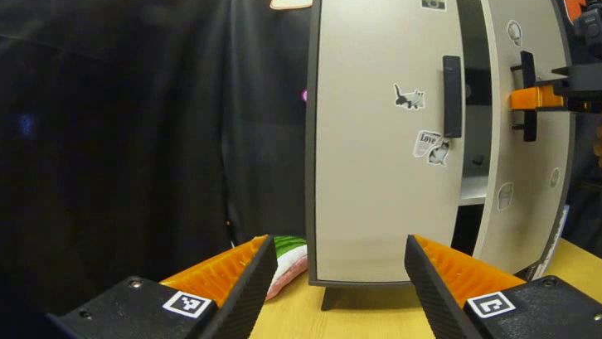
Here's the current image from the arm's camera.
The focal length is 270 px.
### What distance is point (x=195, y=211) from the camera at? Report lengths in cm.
82.6 cm

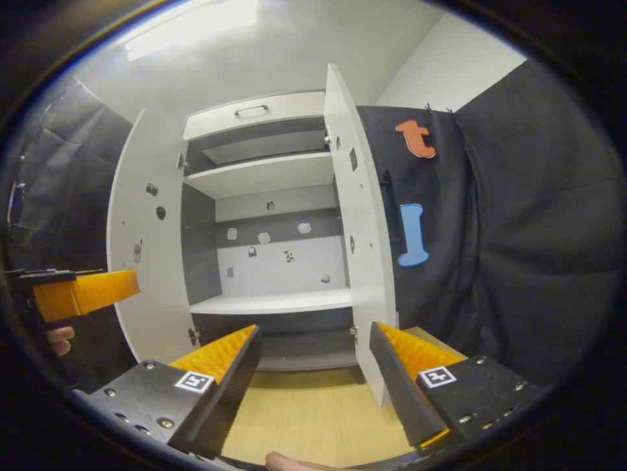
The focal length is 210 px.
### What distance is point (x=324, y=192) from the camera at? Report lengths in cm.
83.0 cm

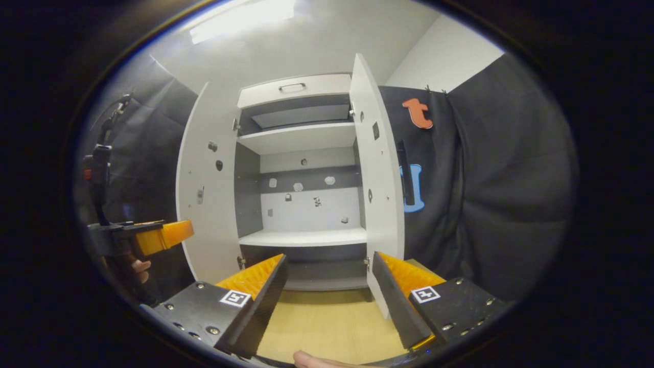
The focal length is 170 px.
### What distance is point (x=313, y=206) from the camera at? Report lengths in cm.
82.6 cm

